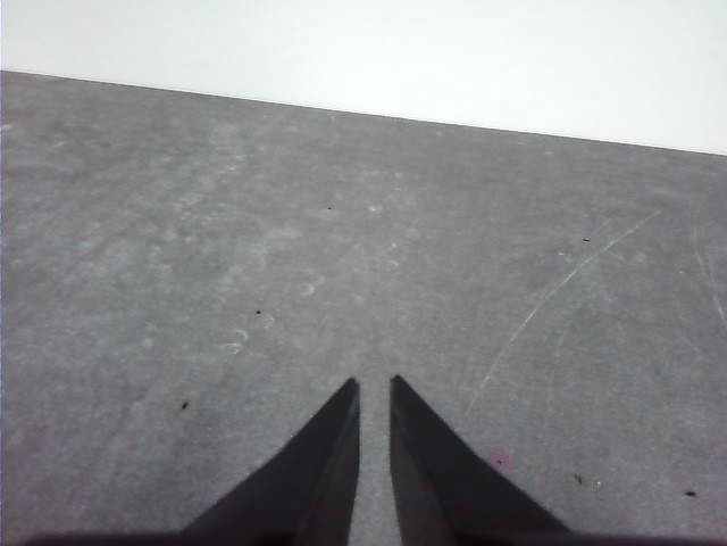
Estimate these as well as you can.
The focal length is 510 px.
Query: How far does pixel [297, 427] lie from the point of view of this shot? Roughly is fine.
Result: 26 centimetres
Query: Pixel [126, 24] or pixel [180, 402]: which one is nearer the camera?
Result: pixel [180, 402]
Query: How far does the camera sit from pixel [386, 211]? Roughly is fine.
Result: 47 centimetres
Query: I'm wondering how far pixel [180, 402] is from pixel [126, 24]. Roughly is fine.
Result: 61 centimetres
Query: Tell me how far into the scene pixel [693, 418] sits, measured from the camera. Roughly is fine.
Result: 29 centimetres
